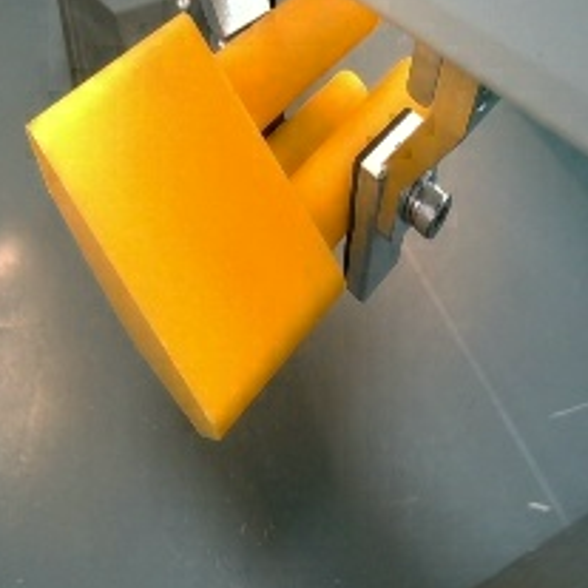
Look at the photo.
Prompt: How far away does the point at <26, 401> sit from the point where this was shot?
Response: Close to 180 mm.

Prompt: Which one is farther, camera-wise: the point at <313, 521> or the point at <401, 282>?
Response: The point at <401, 282>, it's more distant.

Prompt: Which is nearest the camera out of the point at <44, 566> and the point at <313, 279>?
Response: The point at <313, 279> is nearer.

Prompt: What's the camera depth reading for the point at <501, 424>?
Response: About 172 mm.

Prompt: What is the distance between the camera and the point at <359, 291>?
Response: I'd say 141 mm.

